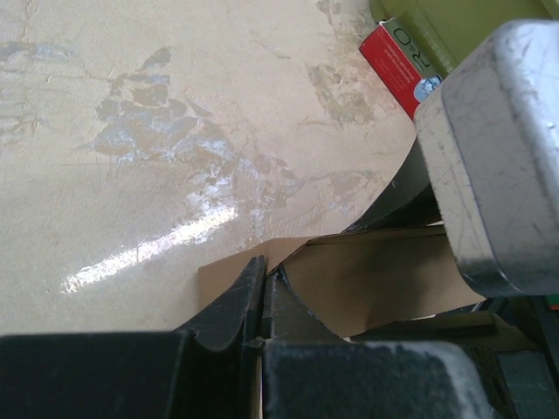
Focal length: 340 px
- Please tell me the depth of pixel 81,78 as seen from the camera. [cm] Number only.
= 24.7
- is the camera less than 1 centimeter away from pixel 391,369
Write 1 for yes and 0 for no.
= 0
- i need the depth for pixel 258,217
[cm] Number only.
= 28.2
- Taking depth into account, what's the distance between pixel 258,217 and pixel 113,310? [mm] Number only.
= 125
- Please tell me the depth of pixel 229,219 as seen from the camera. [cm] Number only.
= 26.9
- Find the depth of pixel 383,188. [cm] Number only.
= 36.8
